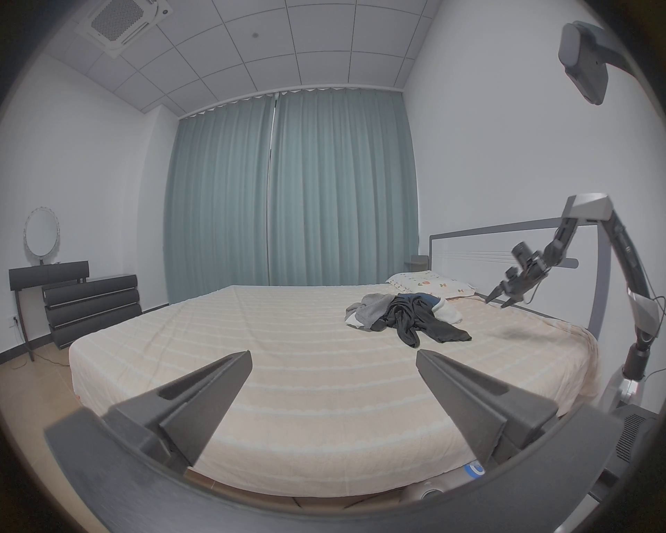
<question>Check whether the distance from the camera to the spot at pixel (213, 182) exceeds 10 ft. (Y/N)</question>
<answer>N</answer>
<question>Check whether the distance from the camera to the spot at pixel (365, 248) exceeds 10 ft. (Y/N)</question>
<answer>N</answer>
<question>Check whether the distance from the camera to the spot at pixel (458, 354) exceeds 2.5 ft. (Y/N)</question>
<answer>N</answer>
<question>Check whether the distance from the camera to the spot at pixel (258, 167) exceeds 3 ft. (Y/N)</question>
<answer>Y</answer>
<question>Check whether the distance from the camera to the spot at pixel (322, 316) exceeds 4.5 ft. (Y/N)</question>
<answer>N</answer>
